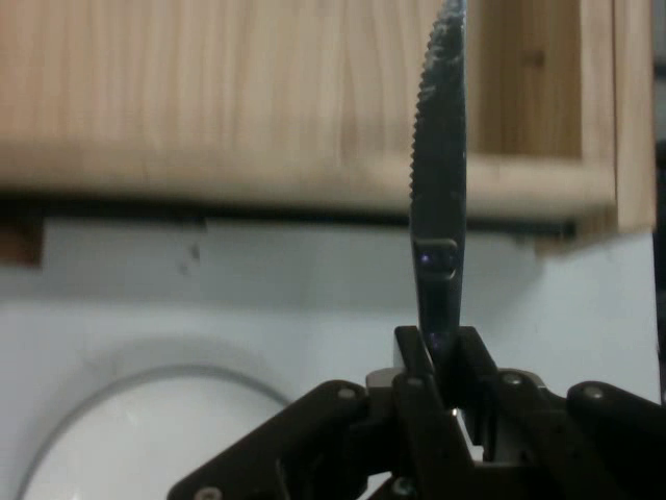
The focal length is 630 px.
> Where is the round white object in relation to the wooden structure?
It is on the white surface next to the wooden structure, nearer the bottom of the picture.
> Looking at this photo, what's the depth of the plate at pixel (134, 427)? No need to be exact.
0.34 m
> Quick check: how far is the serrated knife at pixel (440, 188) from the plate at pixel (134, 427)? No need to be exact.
0.25 m
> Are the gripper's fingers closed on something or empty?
They are closed on something.
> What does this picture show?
A black robotic gripper holds a serrated knife upright in the view, above a white surface with a round white object and a light wooden box-like structure.
